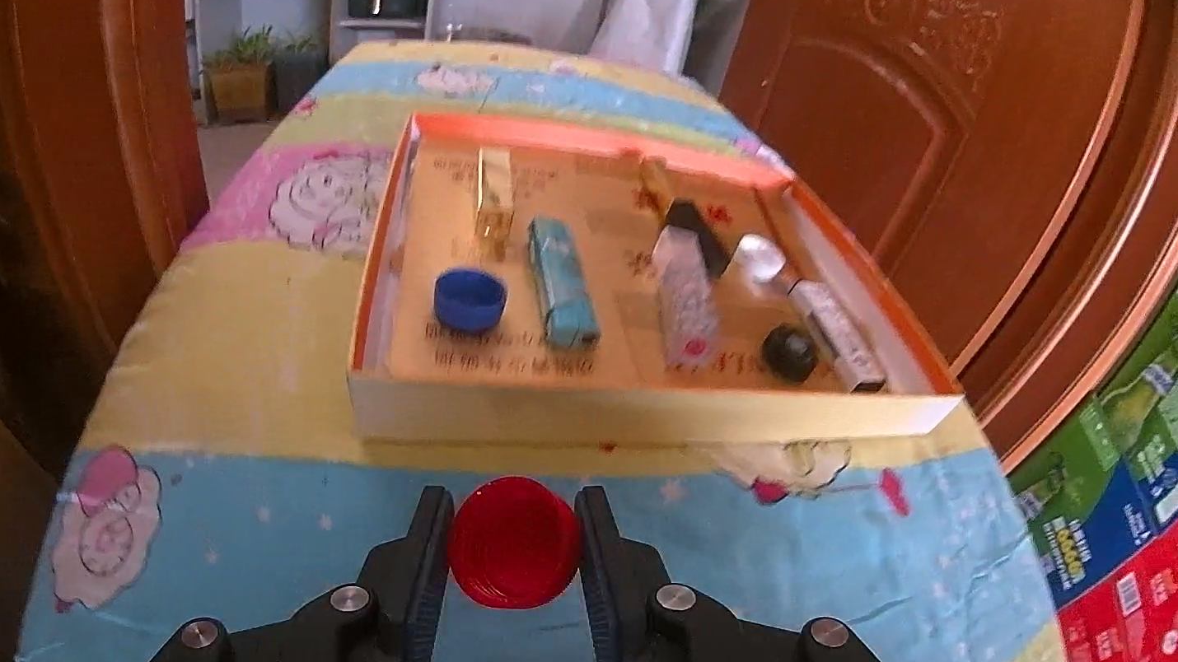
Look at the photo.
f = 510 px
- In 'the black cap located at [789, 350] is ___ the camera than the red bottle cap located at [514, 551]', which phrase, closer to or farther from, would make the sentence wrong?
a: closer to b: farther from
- a: closer to
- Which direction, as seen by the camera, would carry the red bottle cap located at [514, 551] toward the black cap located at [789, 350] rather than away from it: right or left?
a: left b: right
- b: right
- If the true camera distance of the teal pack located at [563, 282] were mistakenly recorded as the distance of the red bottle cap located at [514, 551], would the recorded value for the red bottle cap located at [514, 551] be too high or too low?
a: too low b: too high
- b: too high
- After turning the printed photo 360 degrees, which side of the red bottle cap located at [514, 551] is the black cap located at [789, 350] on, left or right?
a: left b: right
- b: right
